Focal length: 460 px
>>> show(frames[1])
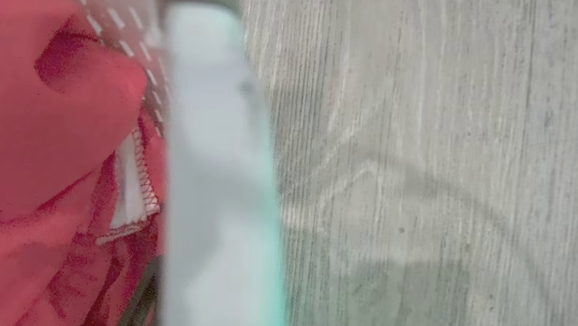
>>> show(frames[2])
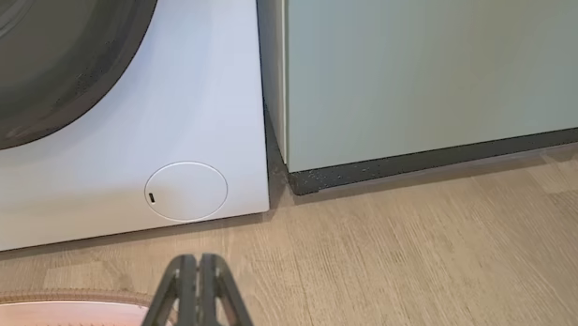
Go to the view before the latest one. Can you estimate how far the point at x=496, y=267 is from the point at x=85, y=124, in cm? 18.5cm
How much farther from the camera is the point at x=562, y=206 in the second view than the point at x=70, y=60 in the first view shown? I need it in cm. 59.0cm
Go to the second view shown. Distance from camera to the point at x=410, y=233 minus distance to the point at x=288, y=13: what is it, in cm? 17.7cm
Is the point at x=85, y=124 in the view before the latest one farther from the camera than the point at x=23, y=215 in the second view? no
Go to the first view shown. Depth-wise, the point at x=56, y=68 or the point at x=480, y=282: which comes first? the point at x=56, y=68
